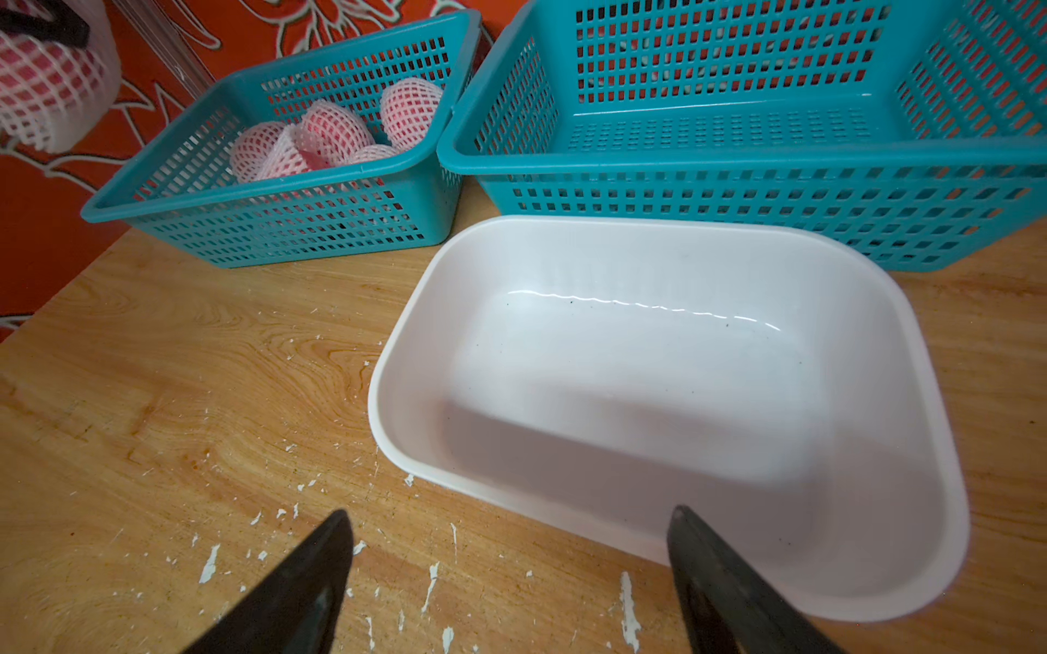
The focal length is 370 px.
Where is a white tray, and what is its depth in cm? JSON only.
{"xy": [616, 371], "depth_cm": 24.1}
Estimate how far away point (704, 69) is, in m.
0.36
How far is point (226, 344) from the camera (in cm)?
34.8
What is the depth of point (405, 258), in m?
0.36
